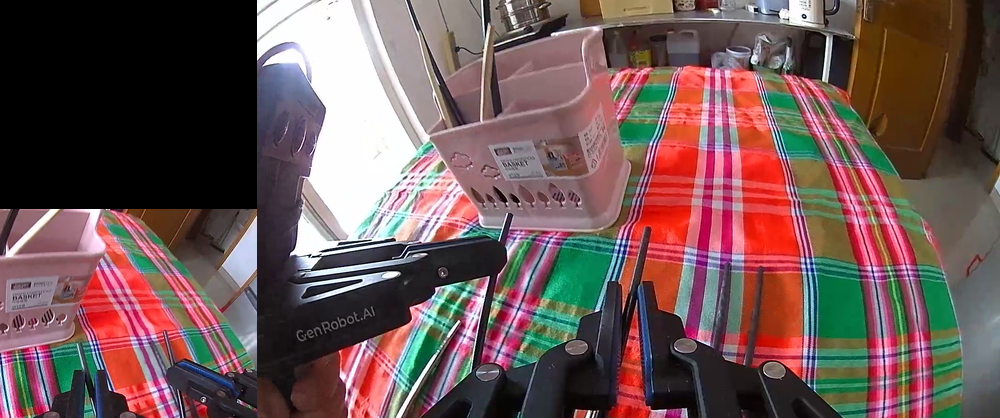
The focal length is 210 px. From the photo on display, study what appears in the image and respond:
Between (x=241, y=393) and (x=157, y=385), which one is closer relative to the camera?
(x=241, y=393)

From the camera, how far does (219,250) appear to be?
3587 mm

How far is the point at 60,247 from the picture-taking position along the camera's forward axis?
17.1 cm

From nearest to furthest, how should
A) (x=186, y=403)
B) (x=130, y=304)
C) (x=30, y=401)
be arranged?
(x=30, y=401), (x=186, y=403), (x=130, y=304)

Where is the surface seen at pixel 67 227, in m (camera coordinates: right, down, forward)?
(-0.049, -0.074, 0.161)

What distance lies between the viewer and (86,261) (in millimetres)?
146

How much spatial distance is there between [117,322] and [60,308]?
0.315ft

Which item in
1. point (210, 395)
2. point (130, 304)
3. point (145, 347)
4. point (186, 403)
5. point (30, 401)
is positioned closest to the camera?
point (210, 395)

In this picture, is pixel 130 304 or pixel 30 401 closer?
pixel 30 401

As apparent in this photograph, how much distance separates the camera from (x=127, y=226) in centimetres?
48.5

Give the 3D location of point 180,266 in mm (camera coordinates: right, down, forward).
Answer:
(120, -107, 459)

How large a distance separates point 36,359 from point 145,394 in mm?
119

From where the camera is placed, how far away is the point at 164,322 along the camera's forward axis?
11.71 inches

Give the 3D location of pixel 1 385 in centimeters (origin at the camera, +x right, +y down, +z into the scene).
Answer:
(-10.9, 6.4, 15.0)

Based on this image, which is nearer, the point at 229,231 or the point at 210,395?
the point at 210,395

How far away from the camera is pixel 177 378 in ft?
0.512

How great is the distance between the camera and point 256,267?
7.513ft

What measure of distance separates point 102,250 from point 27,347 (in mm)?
120

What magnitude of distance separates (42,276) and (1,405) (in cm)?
11.4

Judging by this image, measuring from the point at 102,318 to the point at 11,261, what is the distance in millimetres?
153

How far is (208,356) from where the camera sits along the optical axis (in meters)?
0.298

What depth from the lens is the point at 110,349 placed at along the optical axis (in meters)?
0.230
